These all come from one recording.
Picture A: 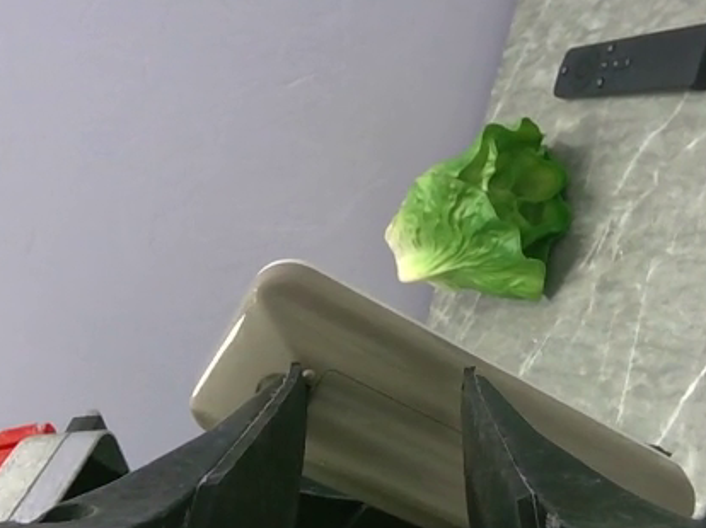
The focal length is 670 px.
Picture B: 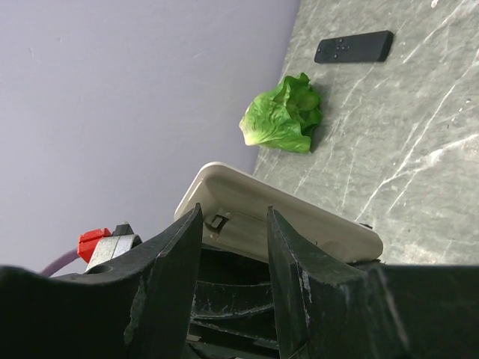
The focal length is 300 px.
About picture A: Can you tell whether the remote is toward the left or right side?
right
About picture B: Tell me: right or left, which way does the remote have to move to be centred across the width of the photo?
left
